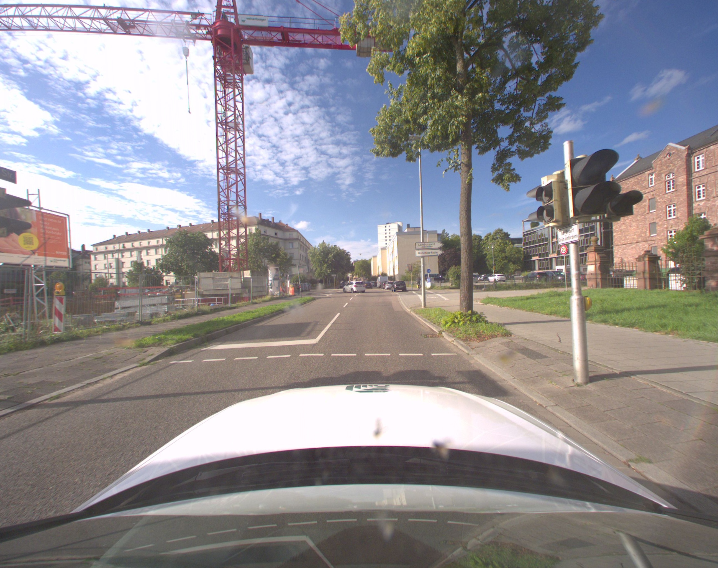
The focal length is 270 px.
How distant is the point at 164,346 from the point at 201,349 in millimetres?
864

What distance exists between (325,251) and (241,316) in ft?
167

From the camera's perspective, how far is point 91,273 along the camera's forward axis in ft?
28.3

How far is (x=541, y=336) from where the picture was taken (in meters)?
6.06

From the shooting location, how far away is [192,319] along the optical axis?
39.7 feet

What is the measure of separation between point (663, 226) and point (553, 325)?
53135 mm

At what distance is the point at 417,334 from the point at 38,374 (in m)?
7.99

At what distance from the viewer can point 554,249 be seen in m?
66.4

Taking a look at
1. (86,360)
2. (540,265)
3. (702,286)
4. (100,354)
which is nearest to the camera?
(86,360)

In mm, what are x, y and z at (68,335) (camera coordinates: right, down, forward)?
(-8505, 1496, 7729)

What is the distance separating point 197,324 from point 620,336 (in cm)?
1236

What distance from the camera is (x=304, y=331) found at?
347 inches

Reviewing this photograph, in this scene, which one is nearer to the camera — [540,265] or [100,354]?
[100,354]

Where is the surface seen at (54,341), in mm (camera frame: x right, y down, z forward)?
(-8468, 1598, 7349)

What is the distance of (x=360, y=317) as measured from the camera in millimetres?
11408

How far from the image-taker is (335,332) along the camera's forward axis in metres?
8.24

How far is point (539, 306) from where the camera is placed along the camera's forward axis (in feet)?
34.7

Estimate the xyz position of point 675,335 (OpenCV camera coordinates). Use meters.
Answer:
(6.36, 1.06, 5.48)

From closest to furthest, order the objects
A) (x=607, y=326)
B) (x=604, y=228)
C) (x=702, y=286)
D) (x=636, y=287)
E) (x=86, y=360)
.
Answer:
(x=86, y=360) → (x=607, y=326) → (x=702, y=286) → (x=636, y=287) → (x=604, y=228)

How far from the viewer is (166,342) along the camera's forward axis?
710 cm

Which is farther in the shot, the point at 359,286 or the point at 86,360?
the point at 359,286

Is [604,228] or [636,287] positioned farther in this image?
[604,228]

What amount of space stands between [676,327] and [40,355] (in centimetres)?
1393
